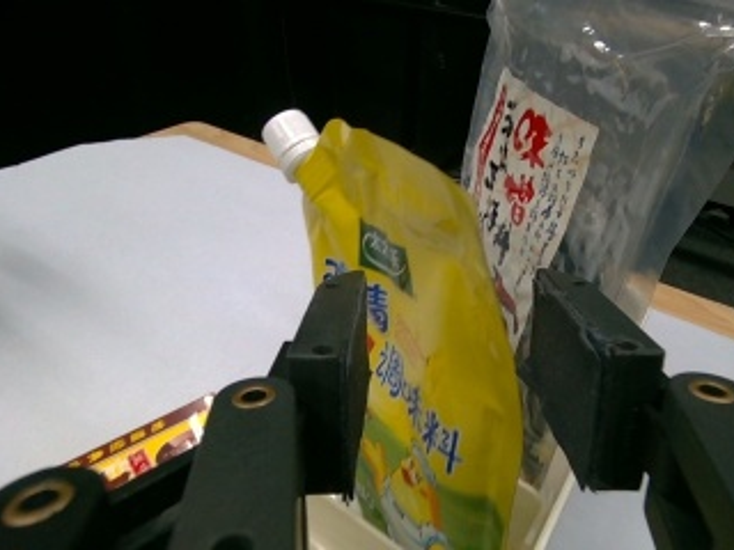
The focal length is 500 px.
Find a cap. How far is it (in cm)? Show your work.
Location: (292, 134)
Opposite edges: (273, 155), (316, 129)
Size in the image = √((316 − 273)² + (155 − 129)²) = 50 px
Actual size ≈ 2.0 cm
Depth = focal length × actual size / size in the image = 500 × 2.0 / 50 = 20.0 cm
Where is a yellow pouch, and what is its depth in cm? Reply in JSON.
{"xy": [393, 228], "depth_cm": 16.2}
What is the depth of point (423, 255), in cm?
15.2
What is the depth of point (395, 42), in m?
1.562
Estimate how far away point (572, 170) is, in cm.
19.5
